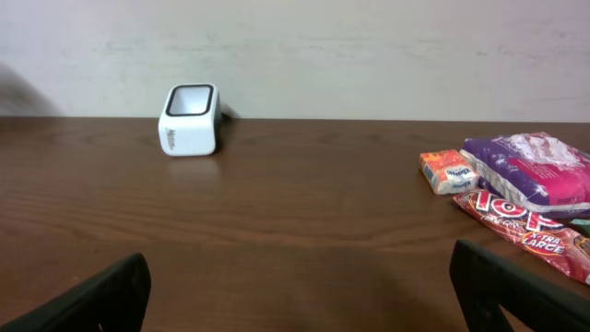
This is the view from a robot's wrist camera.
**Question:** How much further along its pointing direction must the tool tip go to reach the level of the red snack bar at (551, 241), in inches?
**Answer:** 7 inches

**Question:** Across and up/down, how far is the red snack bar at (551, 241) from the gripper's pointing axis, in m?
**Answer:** right 0.26 meters; down 0.12 meters

